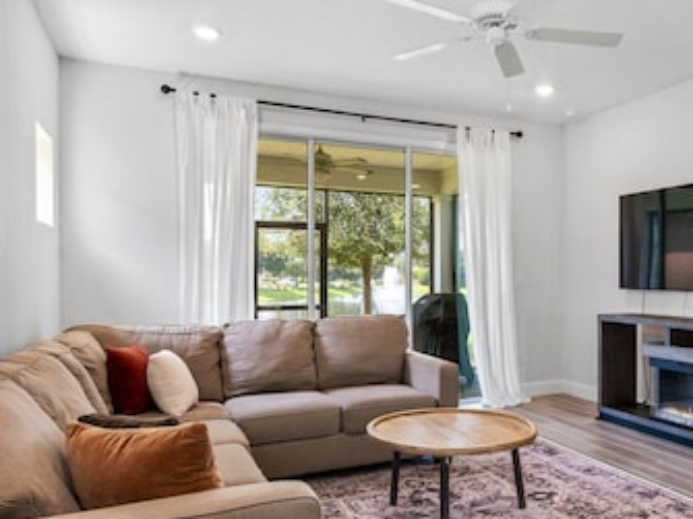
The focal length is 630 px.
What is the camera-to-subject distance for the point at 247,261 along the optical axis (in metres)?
5.00

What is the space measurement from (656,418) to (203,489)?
3694mm

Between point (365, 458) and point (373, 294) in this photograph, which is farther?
point (373, 294)

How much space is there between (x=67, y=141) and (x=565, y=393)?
15.3 ft

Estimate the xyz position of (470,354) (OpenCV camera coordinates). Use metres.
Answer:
(1.17, 0.89, 5.71)

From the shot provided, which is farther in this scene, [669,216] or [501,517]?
[669,216]

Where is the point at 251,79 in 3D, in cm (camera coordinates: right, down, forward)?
(-67, -135, 506)

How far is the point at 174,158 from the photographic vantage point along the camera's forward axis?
197 inches

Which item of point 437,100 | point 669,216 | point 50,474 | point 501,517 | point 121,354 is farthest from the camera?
point 437,100

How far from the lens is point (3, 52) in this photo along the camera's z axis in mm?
3169

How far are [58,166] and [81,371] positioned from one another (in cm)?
209

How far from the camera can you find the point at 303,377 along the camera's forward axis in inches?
164

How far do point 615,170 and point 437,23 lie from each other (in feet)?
8.16

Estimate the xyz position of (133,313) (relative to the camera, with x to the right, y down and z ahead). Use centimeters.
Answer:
(-148, 40, 490)

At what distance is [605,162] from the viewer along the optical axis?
542 cm

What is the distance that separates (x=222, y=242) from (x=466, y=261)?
82.4 inches

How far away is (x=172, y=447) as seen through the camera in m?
1.74

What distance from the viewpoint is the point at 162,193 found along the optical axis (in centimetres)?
498

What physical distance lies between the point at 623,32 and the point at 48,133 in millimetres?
3617

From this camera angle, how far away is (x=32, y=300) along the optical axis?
3.84m

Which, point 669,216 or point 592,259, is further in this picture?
point 592,259

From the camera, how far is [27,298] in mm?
3728

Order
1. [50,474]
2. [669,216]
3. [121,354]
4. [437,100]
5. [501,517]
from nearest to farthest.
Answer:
[50,474], [501,517], [121,354], [669,216], [437,100]
